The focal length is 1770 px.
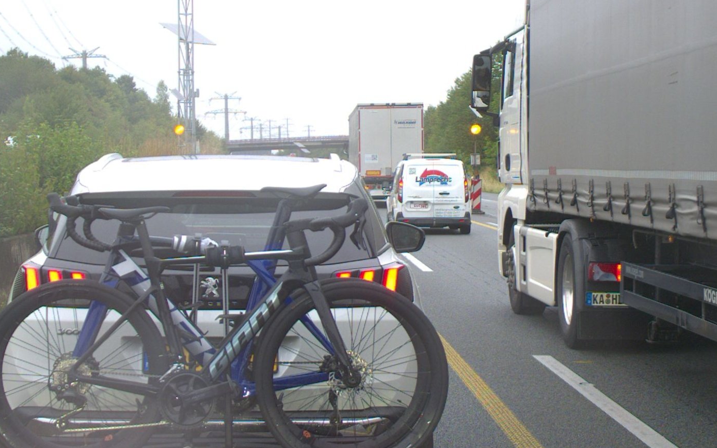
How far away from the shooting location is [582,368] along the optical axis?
44.9 ft

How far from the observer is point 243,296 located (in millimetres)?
6274

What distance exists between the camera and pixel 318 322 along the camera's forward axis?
6.17 metres

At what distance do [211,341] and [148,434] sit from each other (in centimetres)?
69

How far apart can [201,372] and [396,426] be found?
76 centimetres

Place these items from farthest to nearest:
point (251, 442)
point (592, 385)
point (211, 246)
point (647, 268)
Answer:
point (647, 268), point (592, 385), point (211, 246), point (251, 442)

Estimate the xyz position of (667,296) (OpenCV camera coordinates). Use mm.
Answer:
(2132, 495, 12303)

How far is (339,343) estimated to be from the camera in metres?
6.67

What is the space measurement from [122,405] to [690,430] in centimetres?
481

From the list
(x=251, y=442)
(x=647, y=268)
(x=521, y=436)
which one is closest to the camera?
(x=251, y=442)

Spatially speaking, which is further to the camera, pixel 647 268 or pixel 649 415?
pixel 647 268

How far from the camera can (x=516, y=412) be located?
11.2 meters

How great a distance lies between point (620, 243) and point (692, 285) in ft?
6.53

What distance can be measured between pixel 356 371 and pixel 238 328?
1.74 feet

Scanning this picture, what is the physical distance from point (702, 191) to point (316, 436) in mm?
4775

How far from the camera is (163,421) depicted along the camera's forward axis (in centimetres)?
612

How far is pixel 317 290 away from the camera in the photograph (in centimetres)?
617

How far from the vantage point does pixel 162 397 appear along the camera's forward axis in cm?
610

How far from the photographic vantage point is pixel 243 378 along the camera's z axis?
20.5ft

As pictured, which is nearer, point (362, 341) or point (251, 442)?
point (251, 442)

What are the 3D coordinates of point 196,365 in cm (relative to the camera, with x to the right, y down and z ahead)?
(-59, 52, 648)

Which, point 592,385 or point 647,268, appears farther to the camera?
point 647,268

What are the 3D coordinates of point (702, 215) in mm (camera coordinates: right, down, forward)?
(2011, -50, 10412)
